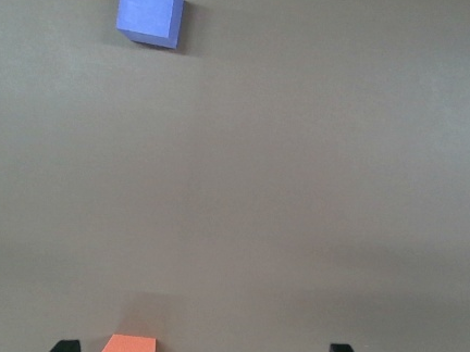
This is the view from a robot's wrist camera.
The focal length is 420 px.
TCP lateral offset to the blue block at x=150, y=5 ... left by 0.08 m
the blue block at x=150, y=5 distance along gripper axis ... 0.33 m
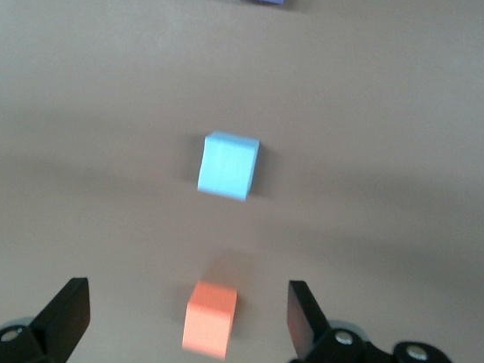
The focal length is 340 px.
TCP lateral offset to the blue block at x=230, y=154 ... right by 0.03 m
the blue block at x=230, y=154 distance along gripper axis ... 0.23 m
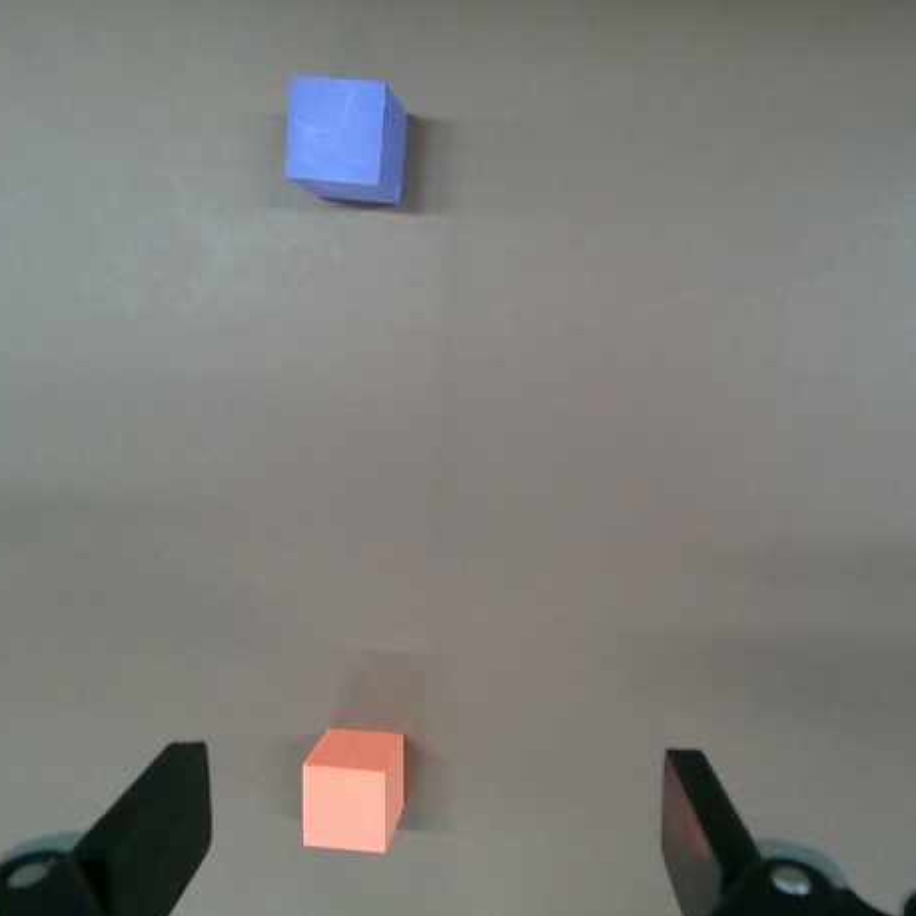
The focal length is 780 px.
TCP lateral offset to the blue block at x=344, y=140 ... left by 0.08 m
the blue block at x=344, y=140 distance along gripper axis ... 0.33 m
